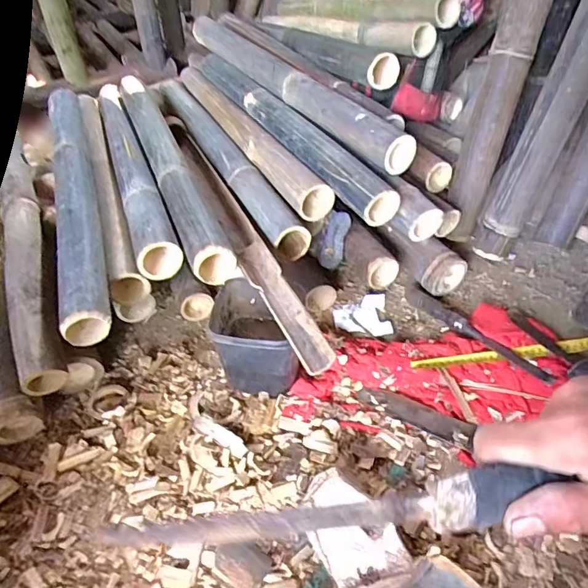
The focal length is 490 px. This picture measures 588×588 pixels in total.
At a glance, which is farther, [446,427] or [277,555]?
[446,427]

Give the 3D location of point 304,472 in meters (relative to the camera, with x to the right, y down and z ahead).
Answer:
(0.012, 0.206, 0.565)

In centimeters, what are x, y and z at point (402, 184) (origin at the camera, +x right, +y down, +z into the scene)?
(15.3, -15.4, 69.0)

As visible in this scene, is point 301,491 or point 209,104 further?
point 209,104

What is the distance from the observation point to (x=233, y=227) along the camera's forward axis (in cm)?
71.5

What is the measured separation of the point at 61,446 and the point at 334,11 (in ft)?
3.142

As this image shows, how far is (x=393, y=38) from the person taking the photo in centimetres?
85.3

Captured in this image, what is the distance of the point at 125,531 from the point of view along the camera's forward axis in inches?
21.01

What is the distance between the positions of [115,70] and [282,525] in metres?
1.424

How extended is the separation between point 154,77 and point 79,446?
4.070 ft

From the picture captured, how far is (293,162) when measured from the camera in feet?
2.409

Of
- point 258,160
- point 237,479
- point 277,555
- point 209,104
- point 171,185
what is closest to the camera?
point 277,555

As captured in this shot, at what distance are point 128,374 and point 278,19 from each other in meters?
0.957

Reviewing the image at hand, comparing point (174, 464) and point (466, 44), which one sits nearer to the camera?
point (174, 464)

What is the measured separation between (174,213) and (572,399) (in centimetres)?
54.2

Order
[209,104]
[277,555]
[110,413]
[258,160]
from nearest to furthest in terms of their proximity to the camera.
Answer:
[277,555] → [110,413] → [258,160] → [209,104]

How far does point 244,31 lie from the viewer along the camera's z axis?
1.056 metres

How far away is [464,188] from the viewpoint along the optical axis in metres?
0.813

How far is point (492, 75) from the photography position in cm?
73.1

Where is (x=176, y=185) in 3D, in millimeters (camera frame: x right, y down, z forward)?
(-168, -155, 700)

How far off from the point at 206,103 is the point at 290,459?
72.3 centimetres

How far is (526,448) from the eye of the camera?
260mm

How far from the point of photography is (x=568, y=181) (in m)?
0.797
